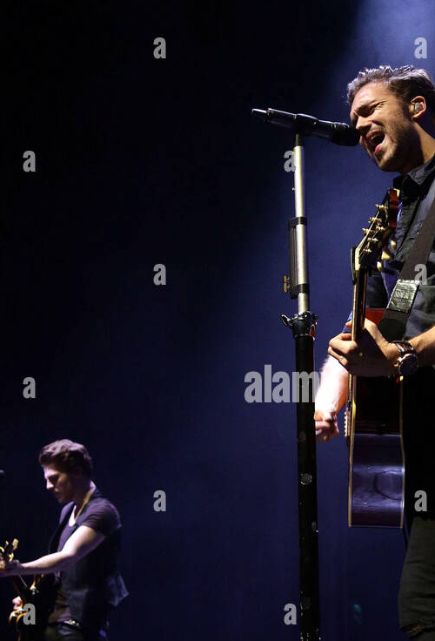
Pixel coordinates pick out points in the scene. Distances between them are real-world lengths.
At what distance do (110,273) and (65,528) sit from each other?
155 cm

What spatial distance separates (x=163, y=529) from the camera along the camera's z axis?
19.5 ft

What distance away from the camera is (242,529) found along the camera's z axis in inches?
231

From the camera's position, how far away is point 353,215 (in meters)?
6.30

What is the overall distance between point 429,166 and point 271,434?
324 cm

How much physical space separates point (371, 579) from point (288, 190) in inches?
88.0

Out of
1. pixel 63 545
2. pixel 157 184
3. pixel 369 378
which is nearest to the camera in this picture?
pixel 369 378

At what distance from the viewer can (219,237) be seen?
6.21 metres

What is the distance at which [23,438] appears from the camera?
5977 millimetres

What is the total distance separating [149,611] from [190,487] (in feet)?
2.33

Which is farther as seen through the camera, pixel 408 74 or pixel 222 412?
pixel 222 412

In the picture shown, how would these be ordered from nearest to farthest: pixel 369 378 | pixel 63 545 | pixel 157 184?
1. pixel 369 378
2. pixel 63 545
3. pixel 157 184

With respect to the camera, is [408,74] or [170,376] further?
[170,376]

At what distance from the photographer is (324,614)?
5.71 meters

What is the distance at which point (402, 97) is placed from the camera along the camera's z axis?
3.02 meters

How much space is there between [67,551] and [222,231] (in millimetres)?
2106

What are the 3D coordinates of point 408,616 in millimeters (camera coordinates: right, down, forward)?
(443, 686, 2461)

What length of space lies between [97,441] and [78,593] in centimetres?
116

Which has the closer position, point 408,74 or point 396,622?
point 408,74

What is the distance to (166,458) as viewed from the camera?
6.00m

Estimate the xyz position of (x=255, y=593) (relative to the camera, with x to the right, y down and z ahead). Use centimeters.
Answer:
(20, 147, 578)

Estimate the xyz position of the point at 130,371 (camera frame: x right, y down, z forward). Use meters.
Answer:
(-0.48, 0.28, 6.08)

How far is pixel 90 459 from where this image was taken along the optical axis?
548cm
